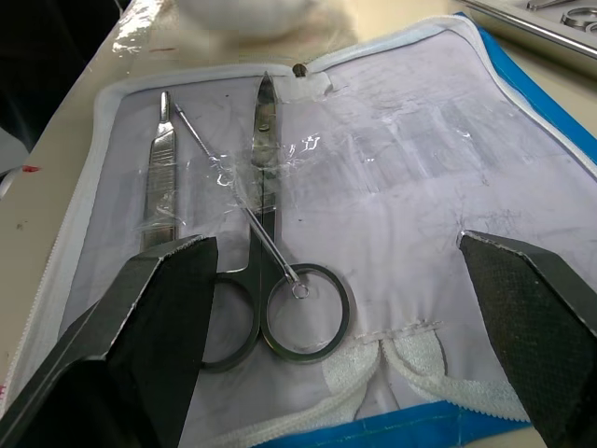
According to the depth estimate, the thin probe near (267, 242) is 4.4 inches from the camera.
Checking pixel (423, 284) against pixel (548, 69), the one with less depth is pixel (423, 284).
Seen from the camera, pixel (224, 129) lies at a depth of 6.0 inches.
